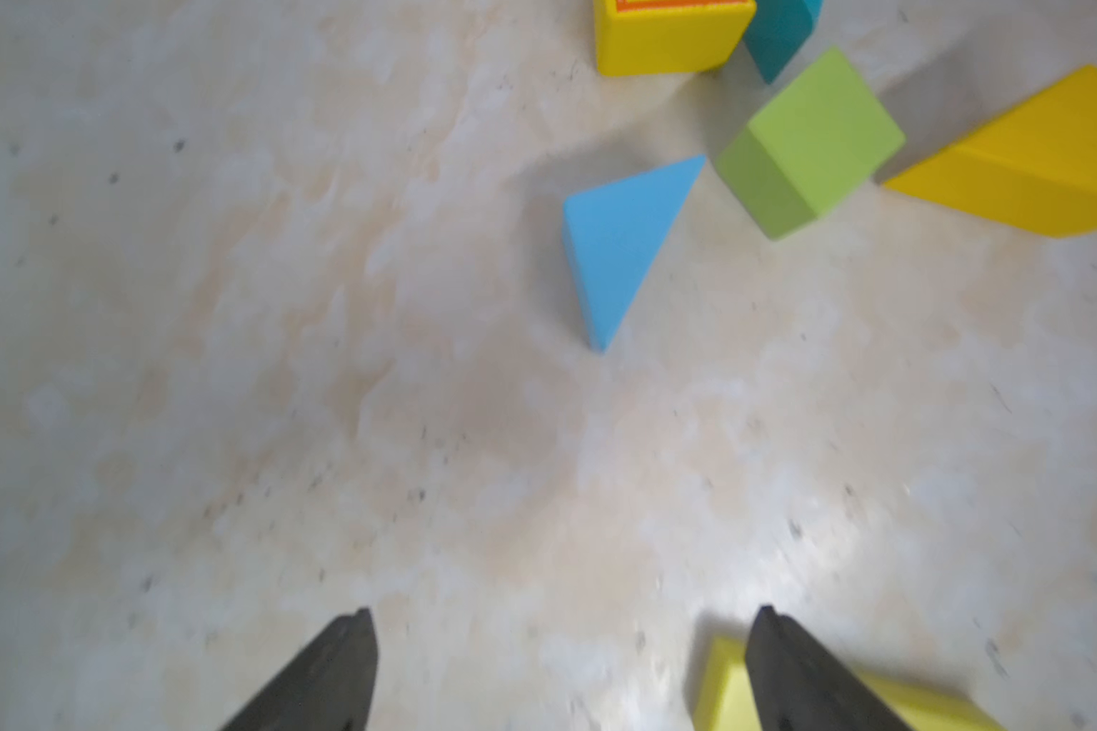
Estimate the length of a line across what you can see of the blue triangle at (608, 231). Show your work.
Actual size ~ 2.6 cm
Opposite edges: (563, 207), (655, 256)
Size in the image = sqrt((655 - 563)**2 + (256 - 207)**2) = 104 px
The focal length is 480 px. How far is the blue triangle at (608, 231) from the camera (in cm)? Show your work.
Depth = focal length * actual size / size in the image = 480 * 2.6 / 104 = 12.0 cm
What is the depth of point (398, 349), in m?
0.147
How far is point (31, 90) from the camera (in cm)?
14.5
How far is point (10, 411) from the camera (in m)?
0.147
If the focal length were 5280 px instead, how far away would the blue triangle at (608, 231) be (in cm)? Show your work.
Depth = focal length * actual size / size in the image = 5280 * 2.6 / 104 = 132.0 cm
